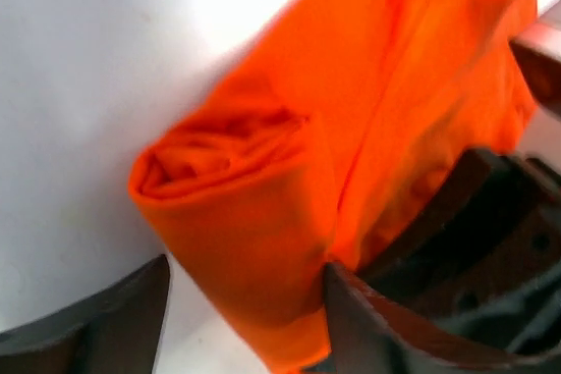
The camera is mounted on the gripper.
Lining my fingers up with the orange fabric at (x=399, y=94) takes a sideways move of 6.6 centimeters right.
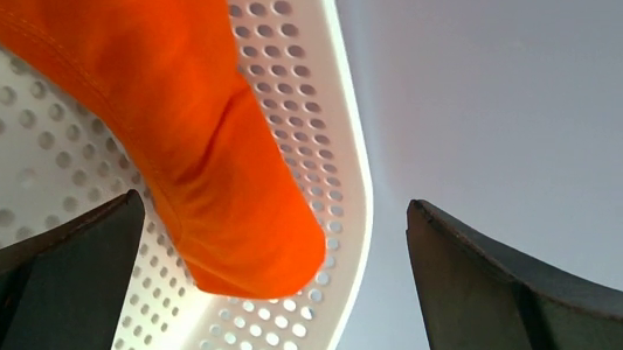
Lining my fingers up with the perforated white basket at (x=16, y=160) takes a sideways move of 10.0 centimeters left.
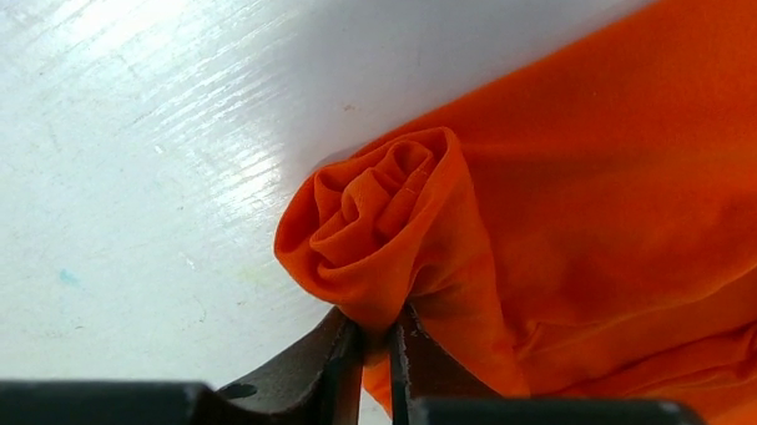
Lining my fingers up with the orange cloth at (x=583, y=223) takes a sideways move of 6.2 centimeters right.
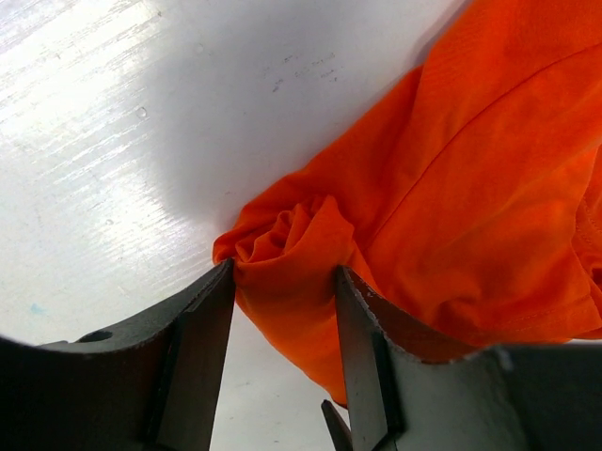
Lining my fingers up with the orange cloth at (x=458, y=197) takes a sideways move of 7.8 centimeters right.
